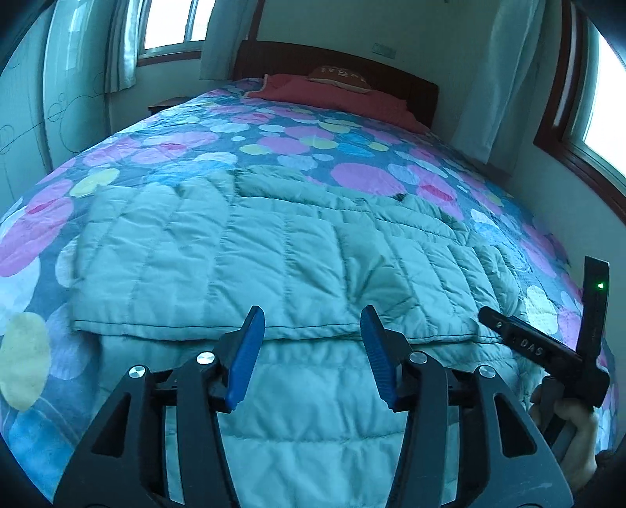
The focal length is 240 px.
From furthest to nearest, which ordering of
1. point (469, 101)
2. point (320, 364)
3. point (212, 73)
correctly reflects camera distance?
1. point (212, 73)
2. point (469, 101)
3. point (320, 364)

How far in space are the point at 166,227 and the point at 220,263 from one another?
72mm

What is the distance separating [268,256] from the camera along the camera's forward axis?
0.728 feet

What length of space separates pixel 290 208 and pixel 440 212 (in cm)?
26.5

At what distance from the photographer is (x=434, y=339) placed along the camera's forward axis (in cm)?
17.9

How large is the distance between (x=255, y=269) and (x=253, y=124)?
0.568m

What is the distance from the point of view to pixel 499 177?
83.0cm

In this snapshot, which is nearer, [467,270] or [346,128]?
[467,270]

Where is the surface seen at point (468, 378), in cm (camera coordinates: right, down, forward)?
(5.7, 4.6, 6.7)

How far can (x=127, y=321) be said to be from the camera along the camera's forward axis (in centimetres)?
11.9

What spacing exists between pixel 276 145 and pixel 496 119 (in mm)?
789

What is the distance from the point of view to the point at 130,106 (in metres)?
1.356

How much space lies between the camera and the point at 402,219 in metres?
0.321

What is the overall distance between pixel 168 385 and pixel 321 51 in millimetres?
1811

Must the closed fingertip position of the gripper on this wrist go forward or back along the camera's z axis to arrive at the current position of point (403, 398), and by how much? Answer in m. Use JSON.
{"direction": "back", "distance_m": 0.068}

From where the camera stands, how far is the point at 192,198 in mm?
256

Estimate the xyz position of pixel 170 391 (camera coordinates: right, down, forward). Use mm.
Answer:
(-48, 46, 61)

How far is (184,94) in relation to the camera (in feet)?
4.551

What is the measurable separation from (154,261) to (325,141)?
1.757 feet

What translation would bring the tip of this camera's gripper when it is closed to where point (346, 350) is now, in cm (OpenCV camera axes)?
(2.5, 3.6, 3.4)

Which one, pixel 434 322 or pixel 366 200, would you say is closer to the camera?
pixel 434 322

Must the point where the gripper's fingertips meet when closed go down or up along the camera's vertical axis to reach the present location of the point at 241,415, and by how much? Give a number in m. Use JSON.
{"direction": "down", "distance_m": 0.060}

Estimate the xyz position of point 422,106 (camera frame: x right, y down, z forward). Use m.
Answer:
(0.792, -1.065, 1.390)

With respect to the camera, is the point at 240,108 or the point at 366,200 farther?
the point at 240,108

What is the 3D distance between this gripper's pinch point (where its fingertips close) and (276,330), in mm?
41

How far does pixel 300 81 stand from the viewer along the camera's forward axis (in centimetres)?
109.9

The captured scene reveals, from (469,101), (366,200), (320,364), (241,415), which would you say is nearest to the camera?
(241,415)
